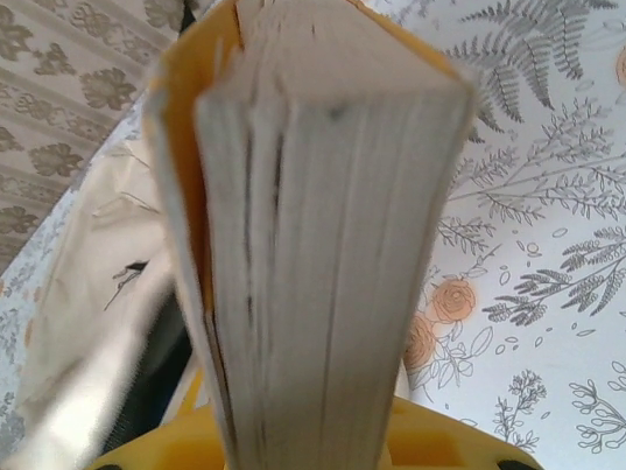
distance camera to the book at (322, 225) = 4.4 centimeters
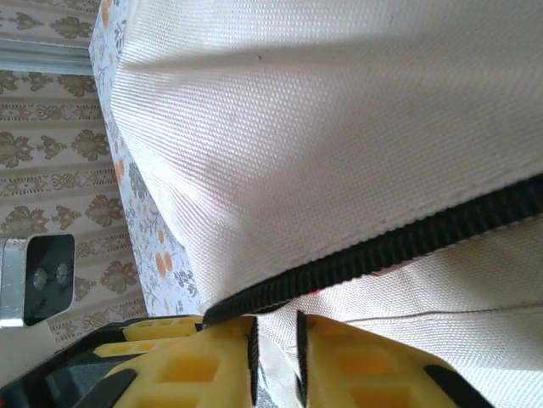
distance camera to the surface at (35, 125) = 63.9 centimeters
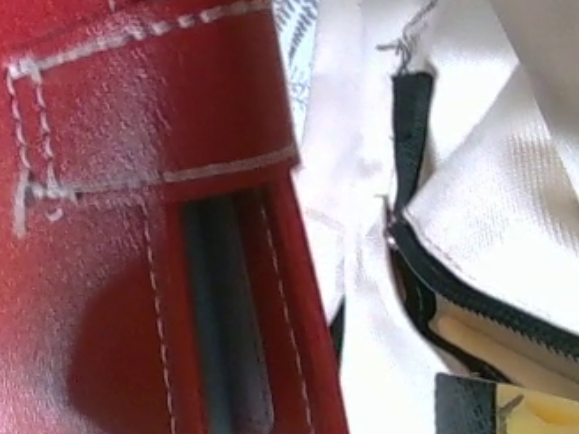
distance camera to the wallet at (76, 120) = 8.6 centimeters
